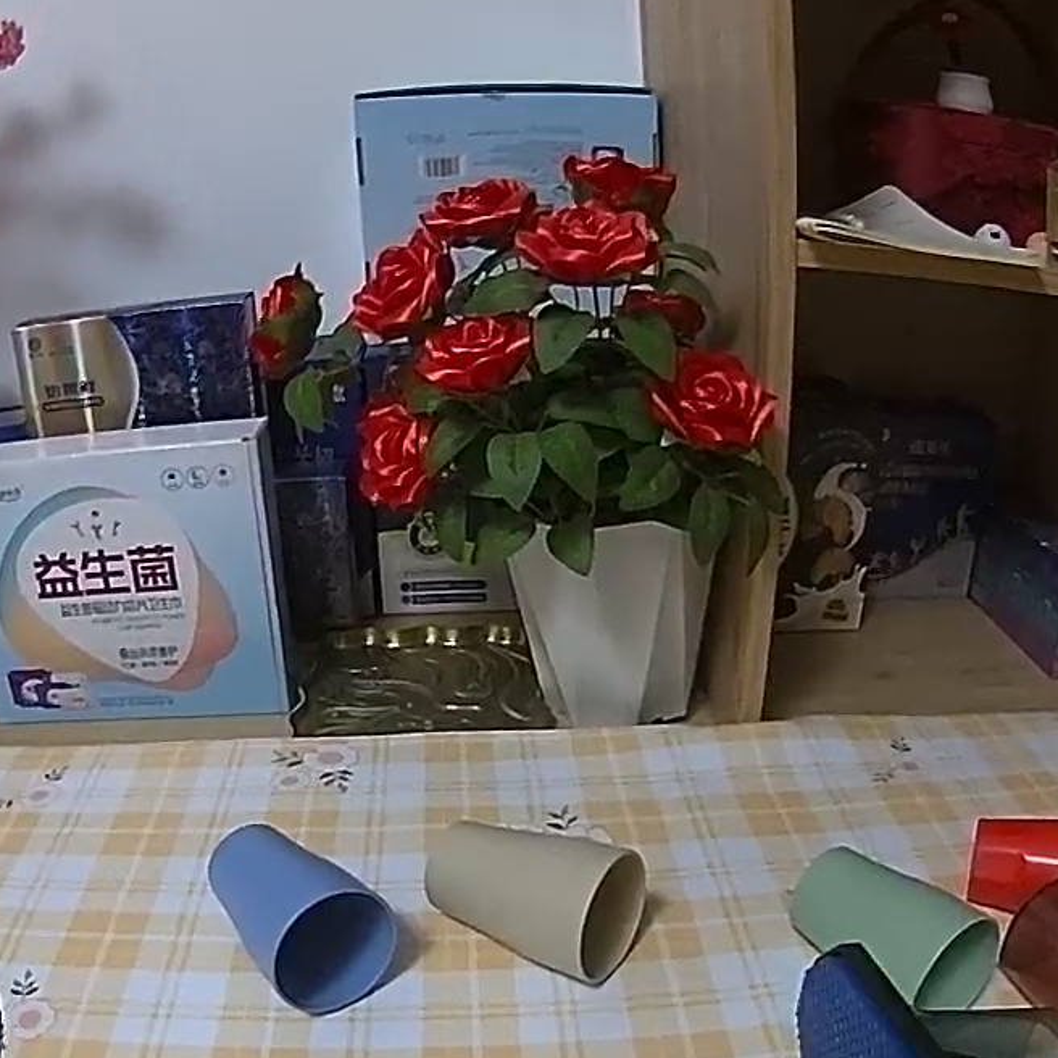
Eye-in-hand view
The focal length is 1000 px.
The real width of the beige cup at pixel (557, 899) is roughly 6.2 centimeters.
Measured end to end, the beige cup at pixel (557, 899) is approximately 12.1 centimeters.
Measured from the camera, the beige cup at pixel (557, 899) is 47.1 centimeters away.
